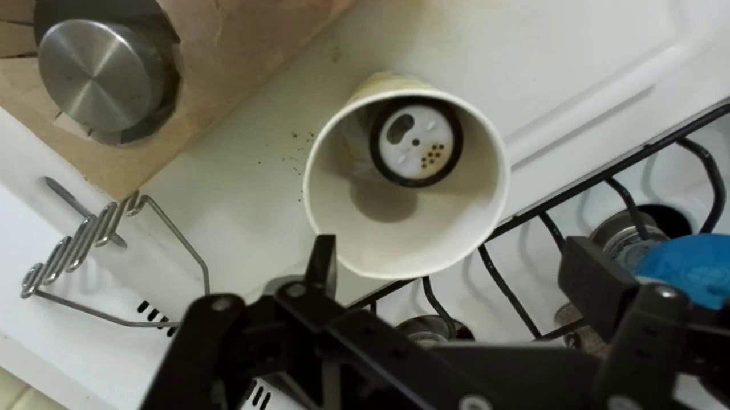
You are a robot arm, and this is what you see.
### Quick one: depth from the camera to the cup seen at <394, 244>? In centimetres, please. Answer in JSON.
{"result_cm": 21.5}

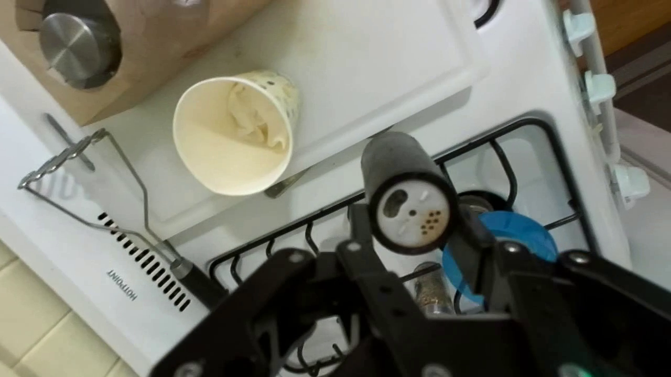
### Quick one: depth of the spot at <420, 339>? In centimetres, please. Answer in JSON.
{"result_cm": 7.7}

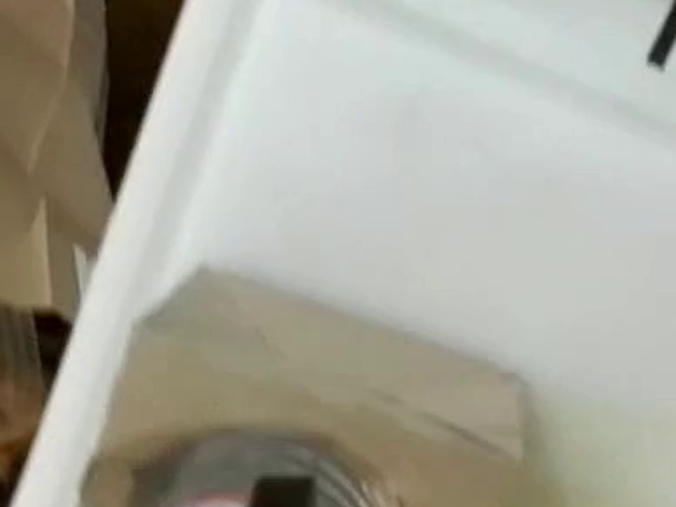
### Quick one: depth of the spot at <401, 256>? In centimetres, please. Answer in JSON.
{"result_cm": 39.7}

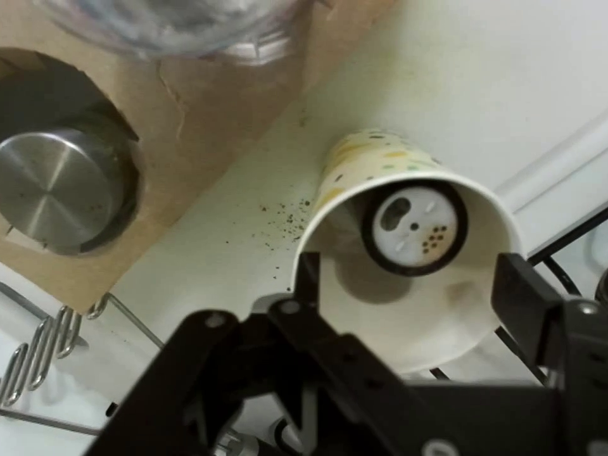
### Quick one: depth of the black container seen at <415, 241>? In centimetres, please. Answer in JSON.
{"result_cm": 16.2}

